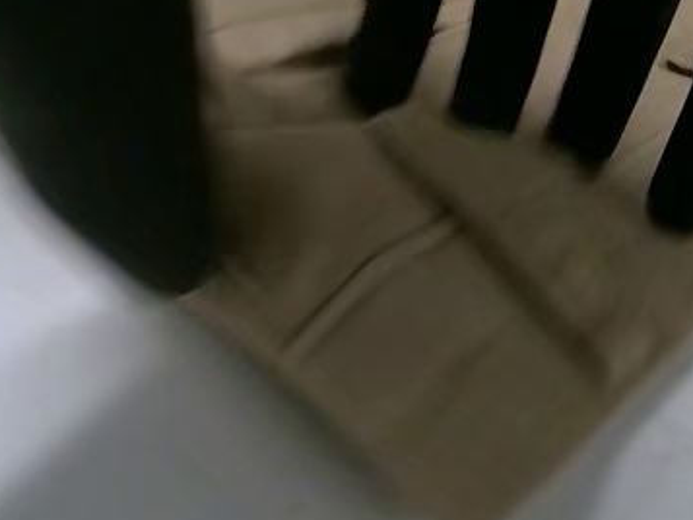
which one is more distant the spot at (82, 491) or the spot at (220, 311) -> the spot at (220, 311)
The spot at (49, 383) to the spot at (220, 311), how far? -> 3.0 centimetres
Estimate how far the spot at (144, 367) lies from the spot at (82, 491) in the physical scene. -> 2.4 centimetres
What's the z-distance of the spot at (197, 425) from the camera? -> 12.2 centimetres
